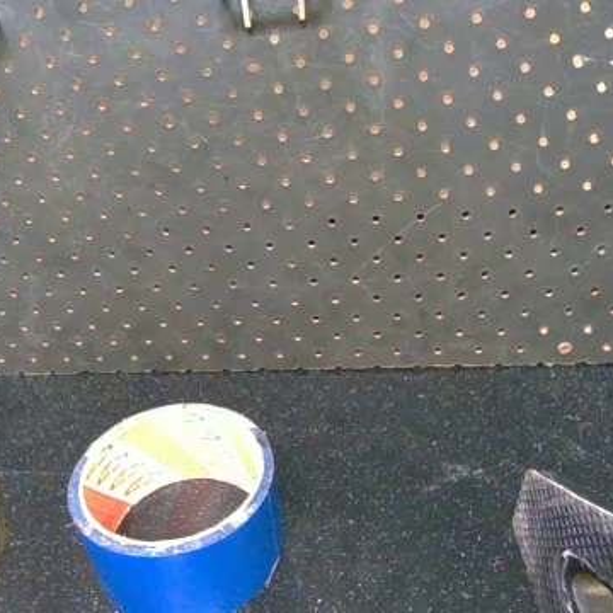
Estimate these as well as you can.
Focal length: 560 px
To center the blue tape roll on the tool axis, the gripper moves 2.4 centimetres to the left and 12.0 centimetres down.
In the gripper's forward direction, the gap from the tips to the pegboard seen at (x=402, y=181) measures 23.9 centimetres.
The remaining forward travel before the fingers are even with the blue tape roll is 7.0 centimetres.
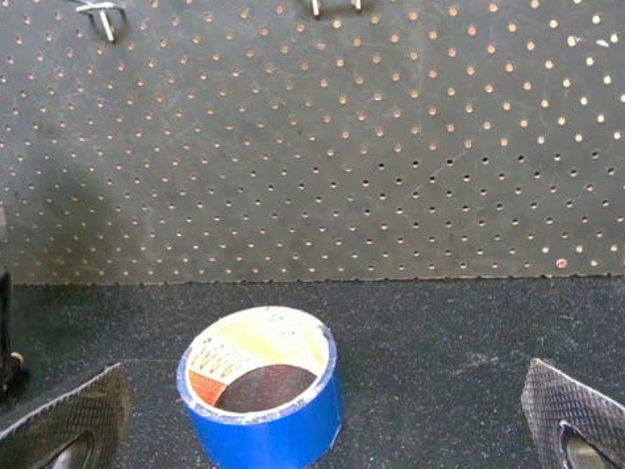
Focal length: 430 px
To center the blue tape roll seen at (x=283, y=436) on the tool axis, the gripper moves 2.4 centimetres to the left and 11.9 centimetres down.
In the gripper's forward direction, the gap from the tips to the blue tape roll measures 7.0 centimetres.
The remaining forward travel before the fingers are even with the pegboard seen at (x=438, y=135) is 23.9 centimetres.
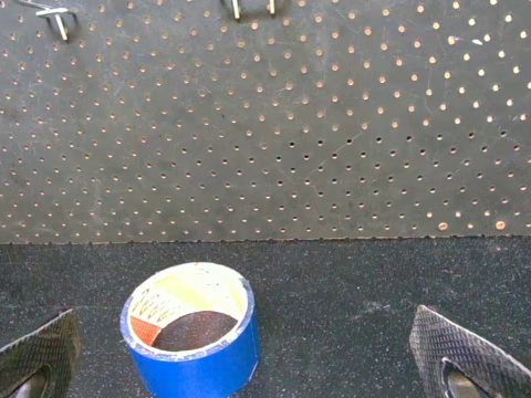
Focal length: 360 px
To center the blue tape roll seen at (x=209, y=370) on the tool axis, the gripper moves 2.4 centimetres to the left and 12.0 centimetres down.
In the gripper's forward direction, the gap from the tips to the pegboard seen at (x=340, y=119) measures 23.9 centimetres.
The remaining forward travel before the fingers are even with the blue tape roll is 7.1 centimetres.
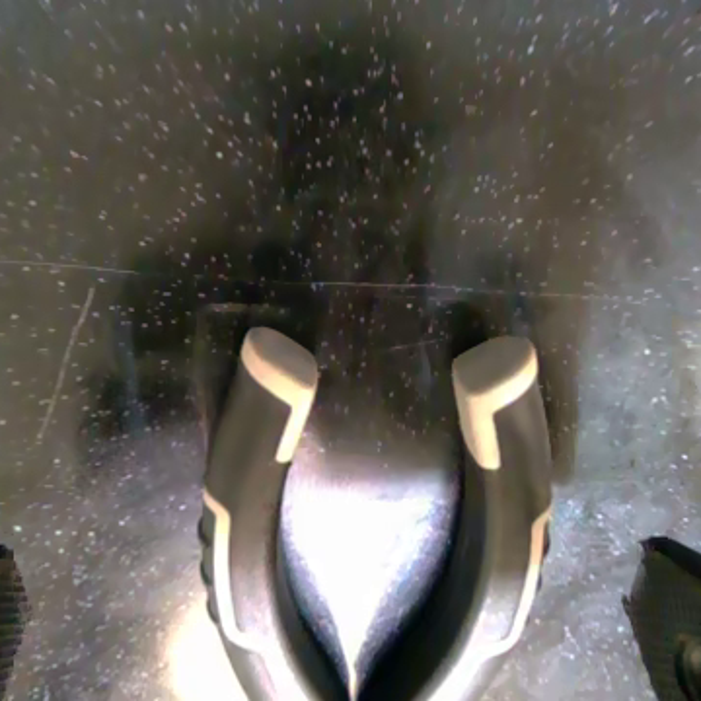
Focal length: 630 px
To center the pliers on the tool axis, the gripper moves 2.2 centimetres to the right and 2.3 centimetres down.
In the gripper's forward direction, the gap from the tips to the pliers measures 0.5 centimetres.
